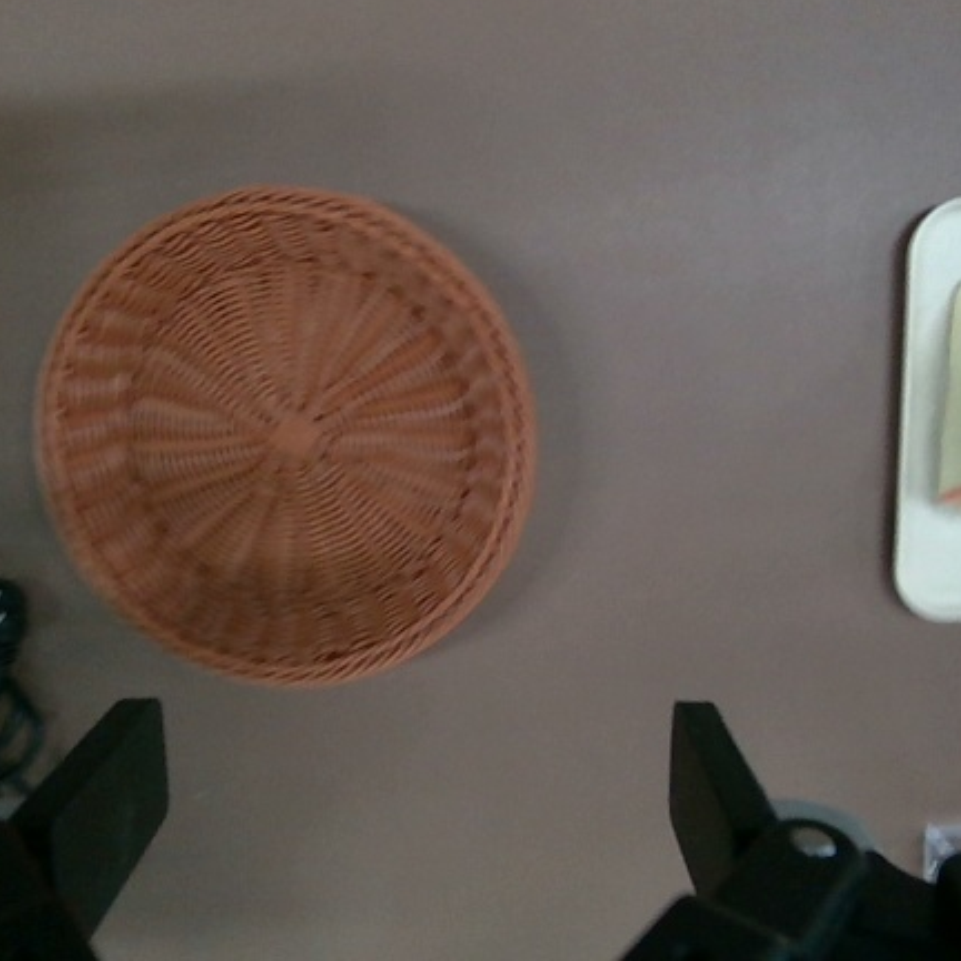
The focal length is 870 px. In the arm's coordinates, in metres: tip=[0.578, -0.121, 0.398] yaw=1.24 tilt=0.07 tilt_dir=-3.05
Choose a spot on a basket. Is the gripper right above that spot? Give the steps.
Basket: pixel (288, 428)
Where the gripper would land: (481, 461)
Offset right in the picture ≈ -0.121 m
Offset up in the picture ≈ 0.020 m
Picture right, in the arm's axes = (cos(yaw), sin(yaw)) = (cos(1.24), sin(1.24)) = (0.325, 0.946)
Picture up, in the arm's axes = (-sin(yaw), cos(yaw)) = (-0.946, 0.325)
Move = offset right · picture right + offset up · picture up = -0.121 · (0.325, 0.946) + 0.020 · (-0.946, 0.325) = (-0.058, -0.108) m
Goal = tip + move = (0.578, -0.121) + (-0.058, -0.108) = (0.520, -0.229) m
Distance to move = √((-0.058)² + (-0.108)²) = 0.123 m
Lined up (within 0.02 m)? 0.123 ≥ 0.02, so no
